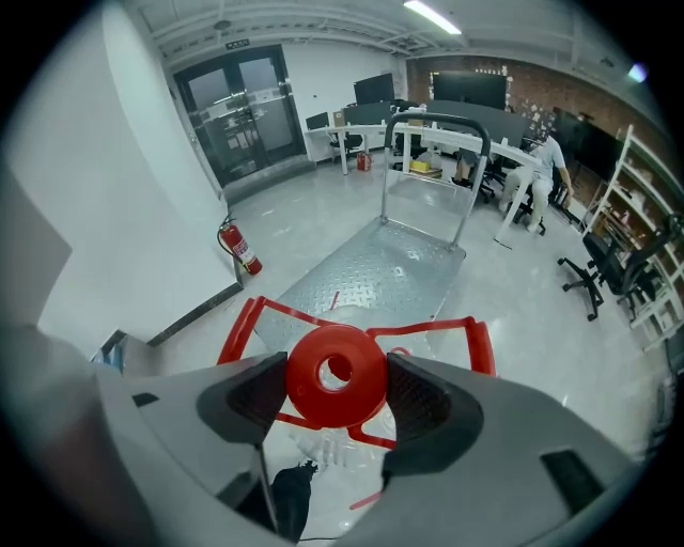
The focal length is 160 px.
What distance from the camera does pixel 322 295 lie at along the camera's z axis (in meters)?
0.758

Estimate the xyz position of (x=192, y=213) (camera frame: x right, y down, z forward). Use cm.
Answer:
(-92.0, -40.8, 77.9)

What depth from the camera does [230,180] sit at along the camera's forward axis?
2.377m

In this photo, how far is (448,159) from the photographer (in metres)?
2.584

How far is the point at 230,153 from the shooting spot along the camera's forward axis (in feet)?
6.893

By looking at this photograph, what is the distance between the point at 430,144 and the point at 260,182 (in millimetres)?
2739

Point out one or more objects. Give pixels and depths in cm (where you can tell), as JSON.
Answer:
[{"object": "red cap", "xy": [336, 374]}, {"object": "bare steel platform", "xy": [374, 271], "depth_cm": 79.9}]

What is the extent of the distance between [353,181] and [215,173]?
242.2 centimetres

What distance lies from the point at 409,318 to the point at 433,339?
25.4 cm

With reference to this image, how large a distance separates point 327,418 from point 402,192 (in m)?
1.003

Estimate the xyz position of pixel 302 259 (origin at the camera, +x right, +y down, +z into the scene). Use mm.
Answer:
(-272, -142, 1225)

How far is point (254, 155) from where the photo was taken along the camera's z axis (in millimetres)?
2364

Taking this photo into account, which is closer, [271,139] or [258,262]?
[258,262]

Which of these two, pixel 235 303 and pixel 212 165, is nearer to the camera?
pixel 235 303

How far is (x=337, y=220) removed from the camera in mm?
1496

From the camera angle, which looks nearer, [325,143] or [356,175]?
[356,175]

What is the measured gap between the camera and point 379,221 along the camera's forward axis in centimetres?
105.7

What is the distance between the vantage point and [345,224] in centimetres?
142.7
